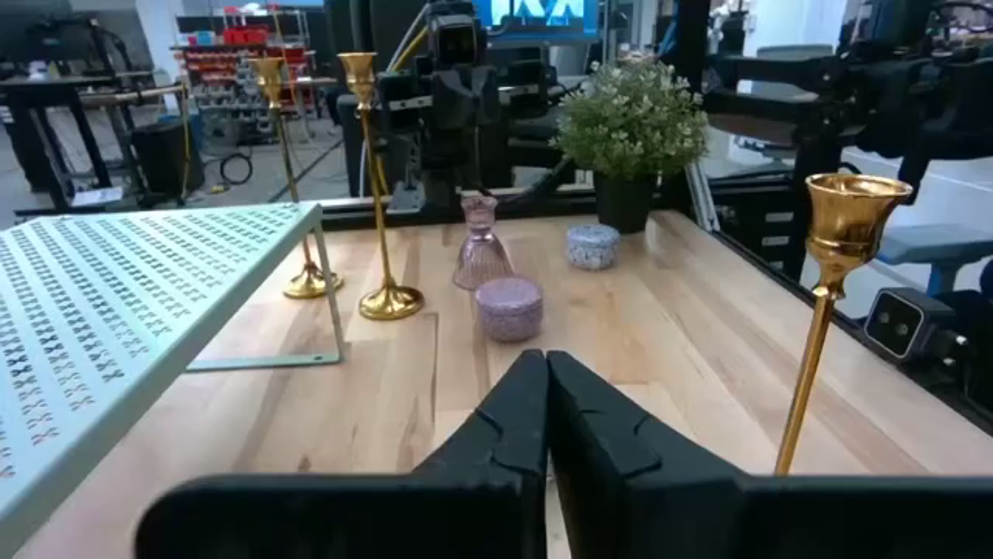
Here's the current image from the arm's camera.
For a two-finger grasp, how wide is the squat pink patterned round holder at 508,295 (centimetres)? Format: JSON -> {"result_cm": 5.5}
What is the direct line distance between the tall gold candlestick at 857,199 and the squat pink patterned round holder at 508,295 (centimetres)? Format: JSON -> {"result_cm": 30.8}
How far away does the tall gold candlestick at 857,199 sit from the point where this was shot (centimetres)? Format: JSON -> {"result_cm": 15.5}
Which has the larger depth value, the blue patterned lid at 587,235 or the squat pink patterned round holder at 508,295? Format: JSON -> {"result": "blue patterned lid"}
